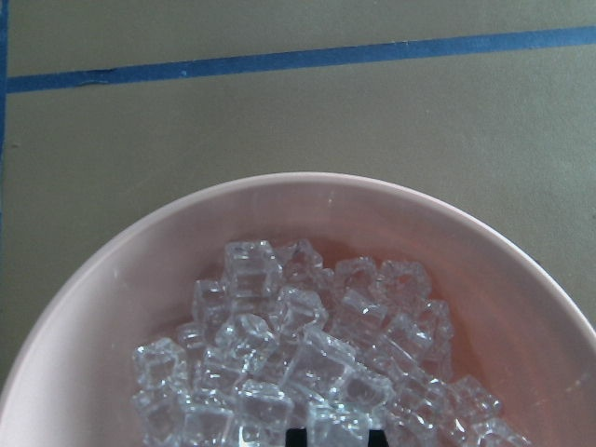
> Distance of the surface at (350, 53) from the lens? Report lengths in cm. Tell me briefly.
24.9 cm or so.
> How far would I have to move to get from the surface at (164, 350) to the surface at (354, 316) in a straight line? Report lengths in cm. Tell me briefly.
Just about 8.6 cm.
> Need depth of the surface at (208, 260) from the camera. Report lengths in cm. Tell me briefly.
It's 18.7 cm away.
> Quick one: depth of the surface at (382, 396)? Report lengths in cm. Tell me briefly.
I'd estimate 17.7 cm.
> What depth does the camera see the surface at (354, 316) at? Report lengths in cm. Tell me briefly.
Maybe 18.8 cm.
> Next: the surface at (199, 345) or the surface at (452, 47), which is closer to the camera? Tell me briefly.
The closer one is the surface at (199, 345).
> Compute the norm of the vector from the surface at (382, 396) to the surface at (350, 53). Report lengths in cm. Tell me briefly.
It's about 18.4 cm.
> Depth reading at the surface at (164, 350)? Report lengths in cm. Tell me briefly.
Close to 19.3 cm.
